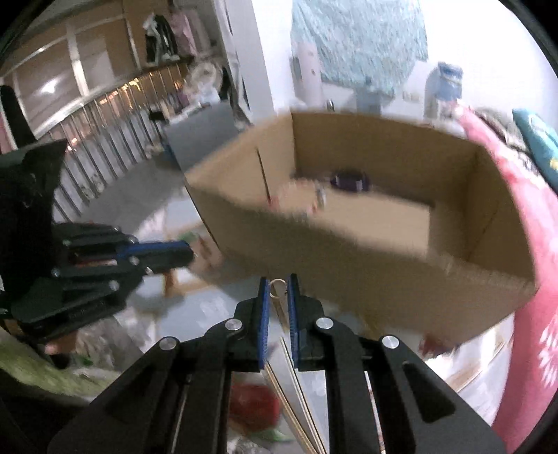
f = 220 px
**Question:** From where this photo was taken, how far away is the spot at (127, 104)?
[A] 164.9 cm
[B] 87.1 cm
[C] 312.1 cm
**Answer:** A

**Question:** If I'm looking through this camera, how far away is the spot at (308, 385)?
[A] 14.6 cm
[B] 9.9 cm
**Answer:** A

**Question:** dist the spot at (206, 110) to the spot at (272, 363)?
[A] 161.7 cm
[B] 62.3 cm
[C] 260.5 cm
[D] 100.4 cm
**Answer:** A

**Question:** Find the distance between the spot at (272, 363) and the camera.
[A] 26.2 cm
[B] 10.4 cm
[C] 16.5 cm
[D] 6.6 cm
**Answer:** C

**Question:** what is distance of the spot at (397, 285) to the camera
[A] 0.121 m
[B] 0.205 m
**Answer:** A

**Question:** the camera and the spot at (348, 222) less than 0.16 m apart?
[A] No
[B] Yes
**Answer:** A

